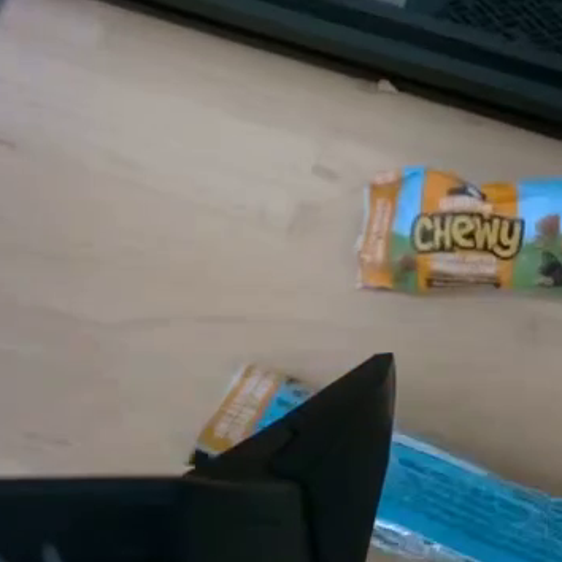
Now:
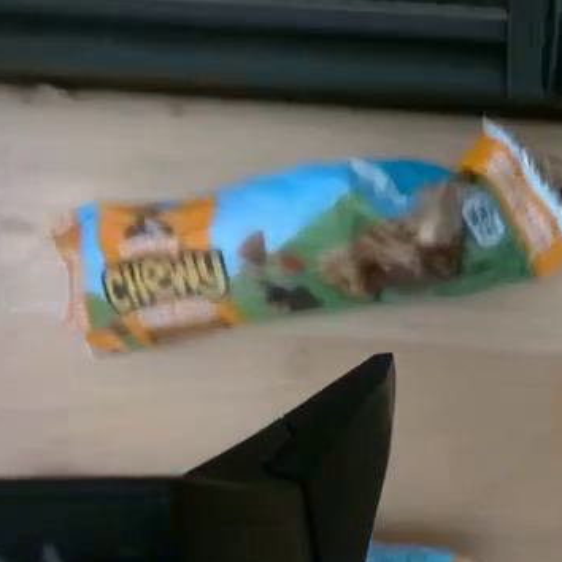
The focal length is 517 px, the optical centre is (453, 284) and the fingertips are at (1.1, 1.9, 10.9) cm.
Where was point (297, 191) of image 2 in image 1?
out of view
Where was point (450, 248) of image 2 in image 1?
out of view
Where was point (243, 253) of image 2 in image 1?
[541, 227]
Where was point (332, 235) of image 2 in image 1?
out of view
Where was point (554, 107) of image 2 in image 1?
out of view
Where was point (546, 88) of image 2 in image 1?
out of view
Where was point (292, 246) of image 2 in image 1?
out of view
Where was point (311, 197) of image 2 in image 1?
out of view
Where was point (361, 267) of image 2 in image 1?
out of view
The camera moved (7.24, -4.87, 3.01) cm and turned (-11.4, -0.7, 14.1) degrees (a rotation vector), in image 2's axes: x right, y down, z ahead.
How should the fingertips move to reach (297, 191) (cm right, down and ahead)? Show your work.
Same point in image 1: out of view, so can't triangulate
Depth ≈ 12.8 cm
Right of the camera = (x - centre x) * depth / focal length = (297 - 453) * 12.8 / 517 = -3.9 cm
Down from the camera = (y - centre y) * depth / focal length = (191 - 284) * 12.8 / 517 = -2.3 cm
Offset = (right, down, depth) - fingertips = (-3.9, -2.3, 12.8) - (1.1, 1.9, 10.9) = (-5.0, -4.2, 1.9) cm
If I closed now, would that point be between the fingertips? no
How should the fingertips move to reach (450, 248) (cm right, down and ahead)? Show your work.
Same point in image 1: out of view, so can't triangulate
Depth ≈ 12.5 cm
Right of the camera = (x - centre x) * depth / focal length = (450 - 453) * 12.5 / 517 = -0.1 cm
Down from the camera = (y - centre y) * depth / focal length = (248 - 284) * 12.5 / 517 = -0.9 cm
Offset = (right, down, depth) - fingertips = (-0.1, -0.9, 12.5) - (1.1, 1.9, 10.9) = (-1.2, -2.8, 1.6) cm
If I closed now, would that point be between the fingertips? no
